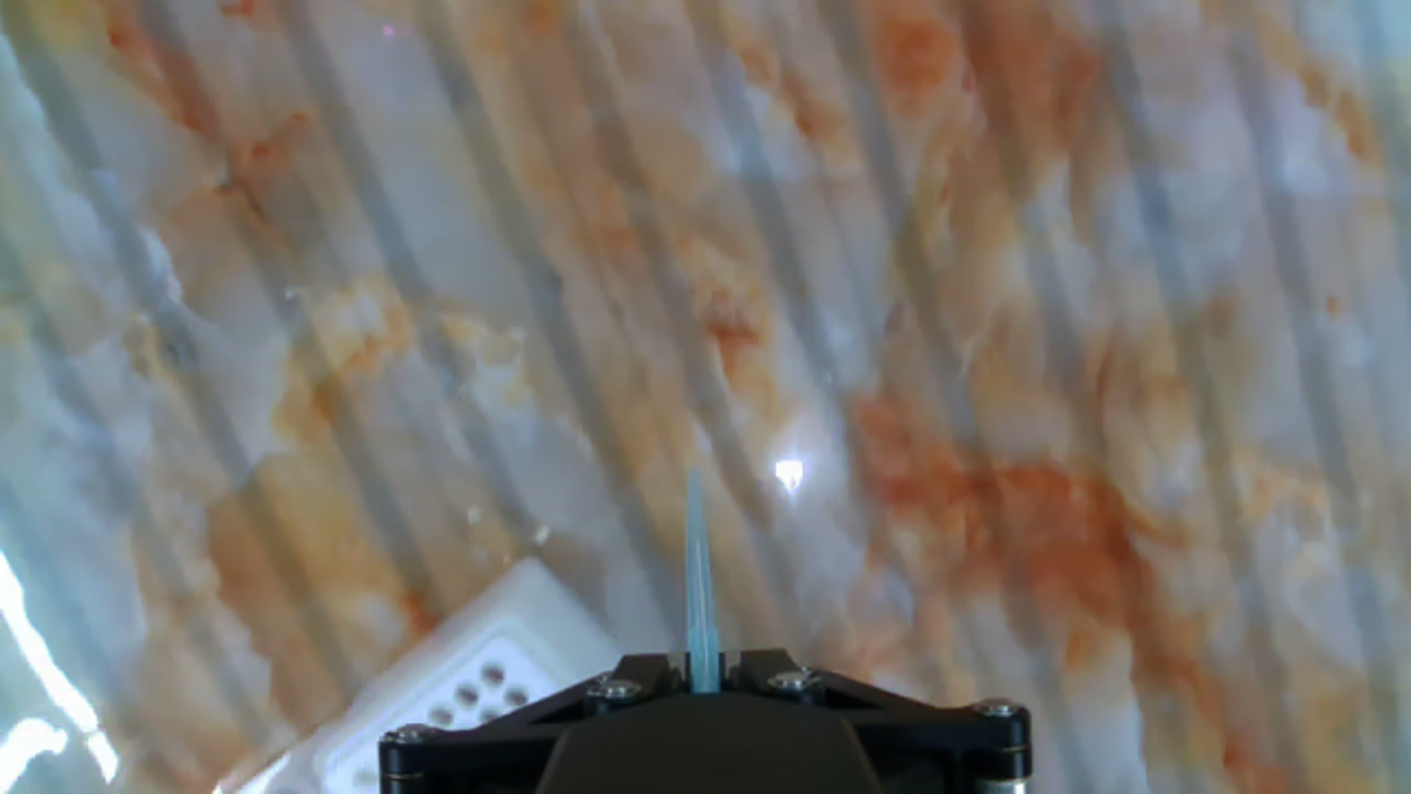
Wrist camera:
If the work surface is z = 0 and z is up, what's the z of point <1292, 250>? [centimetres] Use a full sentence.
Measured up from the work surface, point <1292, 250> is at 0.0 cm.
